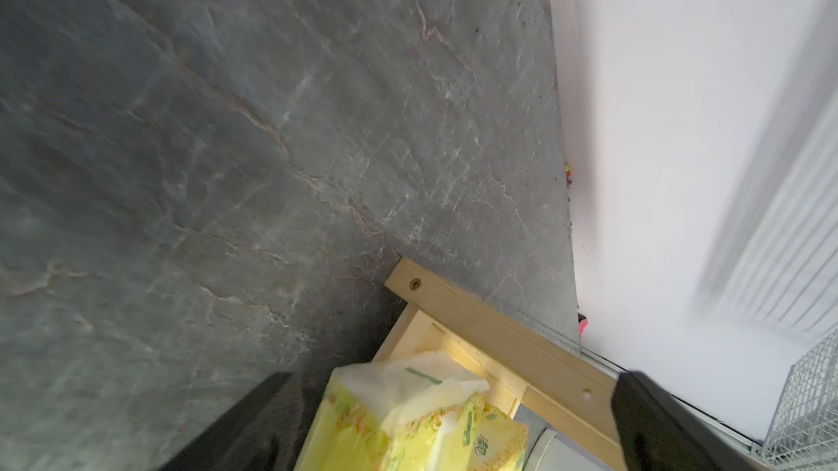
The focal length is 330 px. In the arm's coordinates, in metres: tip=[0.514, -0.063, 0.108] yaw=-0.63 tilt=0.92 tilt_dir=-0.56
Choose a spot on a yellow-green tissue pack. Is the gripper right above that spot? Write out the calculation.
Yellow-green tissue pack: pixel (395, 429)
Where the gripper would land: (288, 272)
Gap right in the picture ≈ 0.002 m
Gap up in the picture ≈ -0.043 m
Picture right, in the arm's axes = (cos(yaw), sin(yaw)) = (cos(-0.63), sin(-0.63)) = (0.808, -0.589)
Picture up, in the arm's axes = (-sin(yaw), cos(yaw)) = (0.589, 0.808)
Move = gap right × picture right + gap up × picture up = 0.002 × (0.808, -0.589) + (-0.043) × (0.589, 0.808) = (-0.024, -0.036) m
New position = tip + move = (0.514, -0.063) + (-0.024, -0.036) = (0.490, -0.099) m
Length of the move = √((-0.024)² + (-0.036)²) = 0.043 m
Lined up (within 0.02 m)? 0.043 ≥ 0.02, so no
